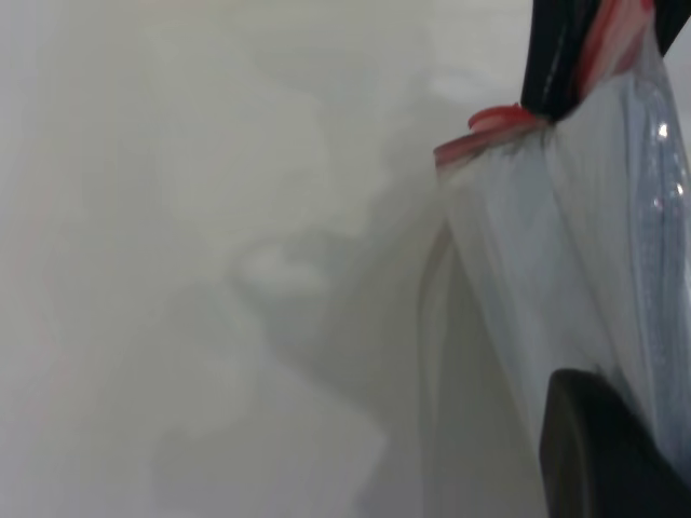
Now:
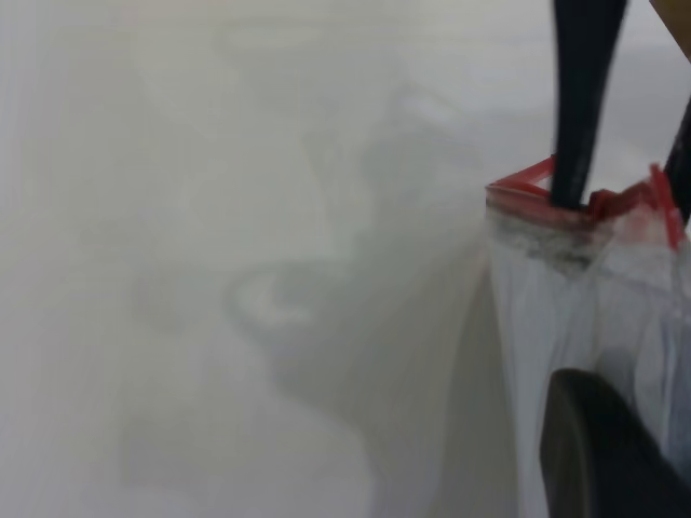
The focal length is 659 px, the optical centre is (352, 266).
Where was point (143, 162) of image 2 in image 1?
[174, 131]
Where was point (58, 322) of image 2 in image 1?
[94, 284]
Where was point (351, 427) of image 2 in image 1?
[386, 382]
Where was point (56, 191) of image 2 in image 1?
[91, 161]
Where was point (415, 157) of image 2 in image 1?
[448, 117]
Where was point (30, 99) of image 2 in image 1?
[65, 76]
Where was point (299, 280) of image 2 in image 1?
[331, 240]
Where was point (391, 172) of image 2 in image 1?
[423, 133]
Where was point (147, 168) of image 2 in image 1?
[179, 137]
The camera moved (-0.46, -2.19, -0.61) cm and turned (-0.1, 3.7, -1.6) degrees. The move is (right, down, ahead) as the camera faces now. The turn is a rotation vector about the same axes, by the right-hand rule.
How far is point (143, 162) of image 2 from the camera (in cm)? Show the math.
Match in image 1: (174, 131)
Lens distortion: small
Corrected for the turn = (174, 131) rotated by (0.1, -3.7, 1.6) degrees = (131, 122)
Disparity in y = 122 - 162 = -40 px
Pixels from centre = 122 - 266 = -144 px
Depth = (focal length · move down - pixels from centre · move ahead) / disparity = (659 · (-2.19) - (-144) · (-0.61)) / (-40) = (-1443.21 - 87.84) / (-40) = -1531.05 / (-40) = 38.3 cm
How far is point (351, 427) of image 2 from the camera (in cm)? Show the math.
Match in image 1: (386, 382)
Lens distortion: small
Corrected for the turn = (386, 382) rotated by (0.1, -3.7, 1.6) degrees = (340, 381)
Disparity in y = 381 - 427 = -46 px
Pixels from centre = 381 - 266 = 115 px
Depth = (focal length · move down - pixels from centre · move ahead) / disparity = (659 · (-2.19) - 115 · (-0.61)) / (-46) = (-1443.21 - (-70.15)) / (-46) = -1373.06 / (-46) = 29.8 cm
